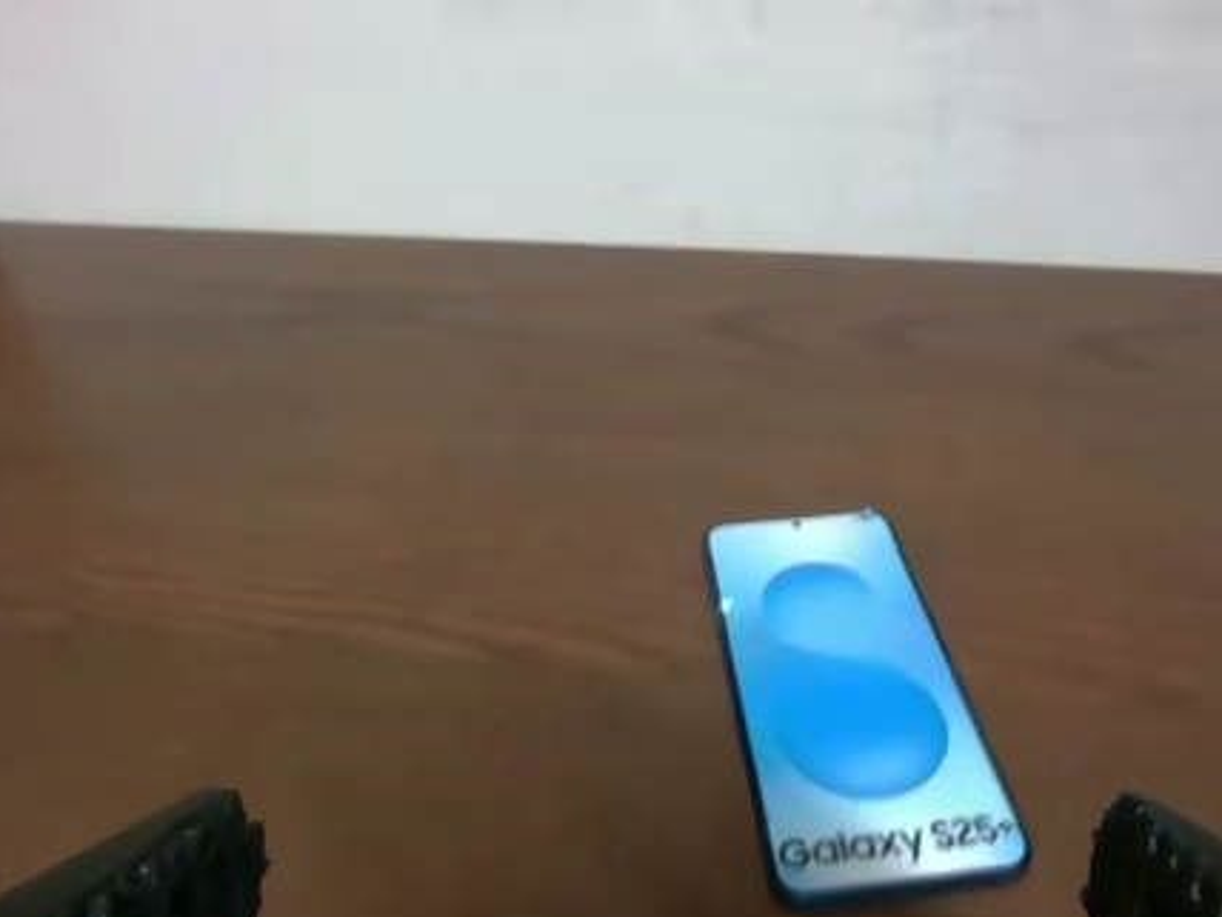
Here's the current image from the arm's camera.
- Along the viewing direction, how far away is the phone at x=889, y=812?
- about 269 millimeters
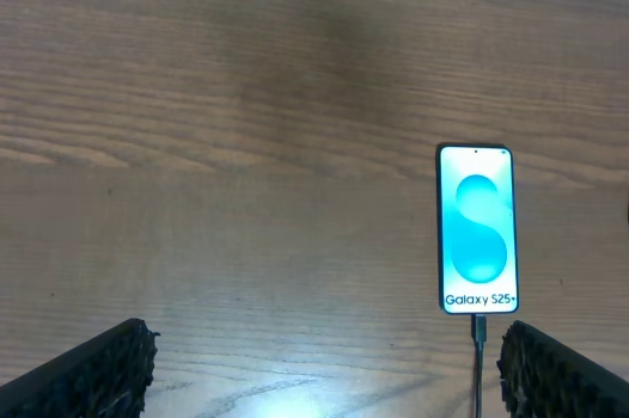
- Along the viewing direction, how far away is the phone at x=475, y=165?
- about 369 millimeters
